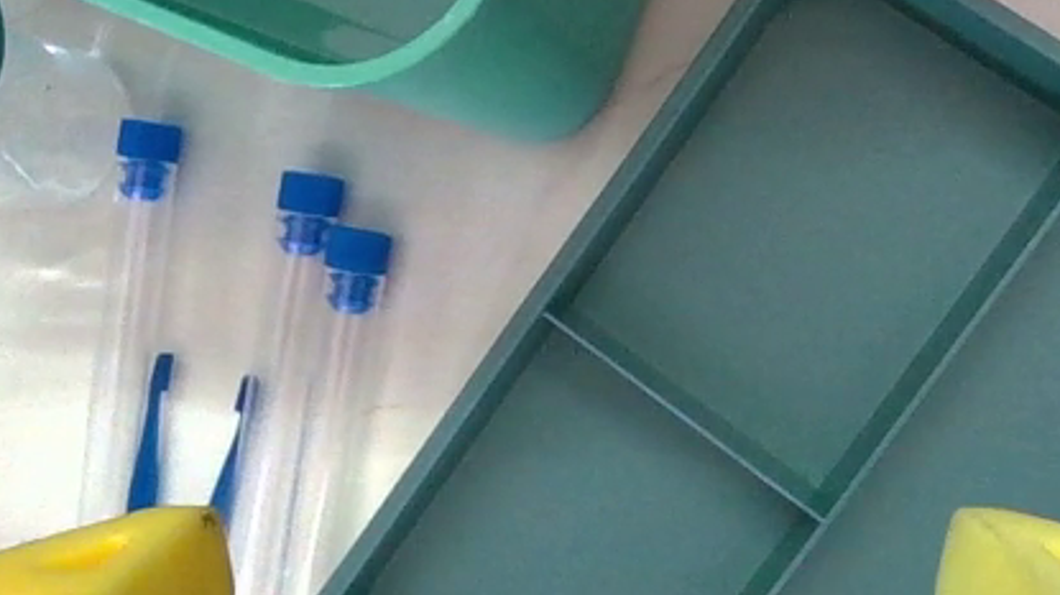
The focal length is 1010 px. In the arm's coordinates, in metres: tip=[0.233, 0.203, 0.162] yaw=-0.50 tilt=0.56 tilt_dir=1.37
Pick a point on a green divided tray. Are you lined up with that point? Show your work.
Green divided tray: at (910, 271)
Going straight down, the gripper lands at: (697, 389)
Offset right in the image ~ 0.048 m
Offset up in the image ~ 0.027 m
Image right, in the arm's axes = (cos(yaw), sin(yaw)) = (cos(-0.50), sin(-0.50)) = (0.878, -0.479)
Image up, in the arm's axes = (-sin(yaw), cos(yaw)) = (0.479, 0.878)
Move = offset right * image right + offset up * image up = 0.048 * (0.878, -0.479) + 0.027 * (0.479, 0.878) = (0.055, 0.001) m
New position = tip + move = (0.233, 0.203) + (0.055, 0.001) = (0.288, 0.204) m
Distance to move = sqrt(0.055**2 + 0.001**2) = 0.055 m
Lined up (within 0.02 m)? 0.055 >= 0.02, so no
